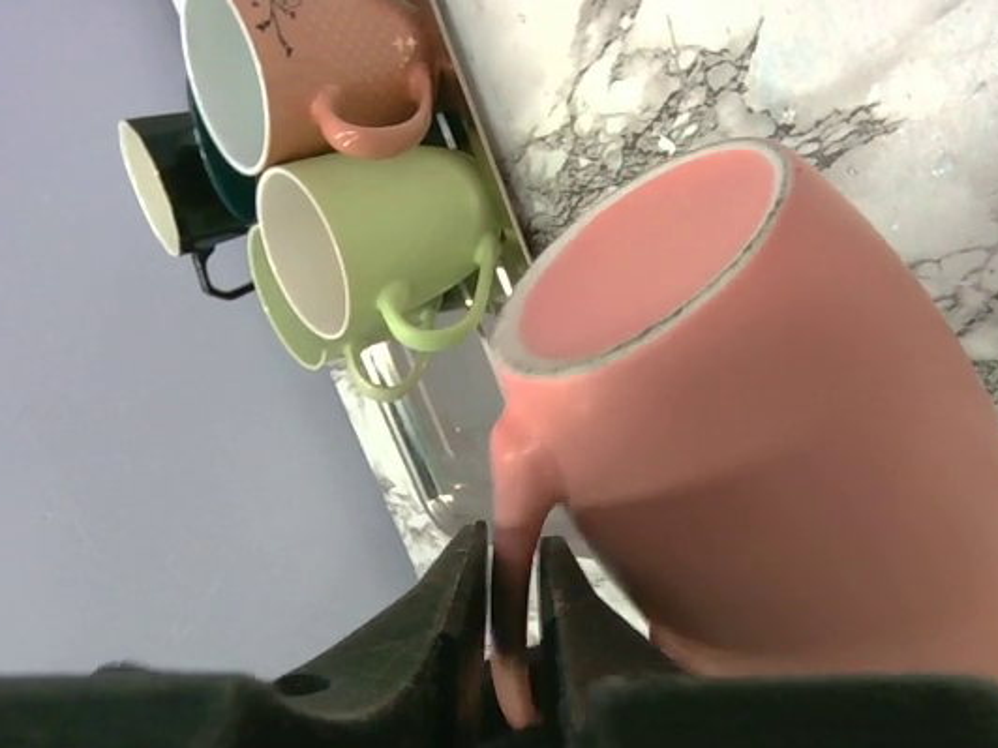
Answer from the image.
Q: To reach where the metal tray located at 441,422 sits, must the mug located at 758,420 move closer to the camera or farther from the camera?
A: farther
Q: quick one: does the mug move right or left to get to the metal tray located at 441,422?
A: left
